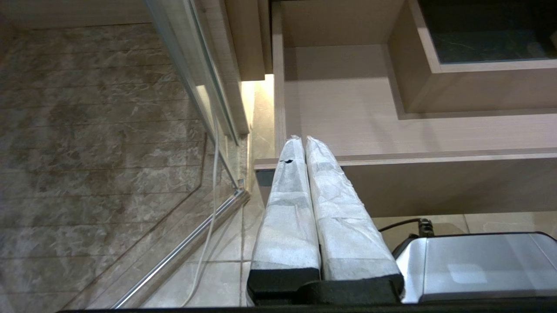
Query: Could you check if the drawer @ (x=374, y=130) is closer to the camera than 80cm?
Result: Yes.
Query: Estimate the distance from the camera to the surface at (x=217, y=32). (in cm)
Result: The depth is 48.5cm.
Query: Less than 130cm between the lens and the surface at (x=487, y=28)?
Result: Yes.
Query: Can you see whether the surface at (x=492, y=260) or the surface at (x=48, y=272) is farther from the camera?
Result: Probably the surface at (x=48, y=272).
Query: The surface at (x=173, y=14) is how far from the camera in cm?
Result: 31.1cm.
Query: Looking at this photo, what's the depth of the surface at (x=62, y=38) in cm?
Result: Estimated at 93.5cm.
Query: What's the z-distance of the surface at (x=451, y=252) from the camera in cm?
Result: 46.1cm.
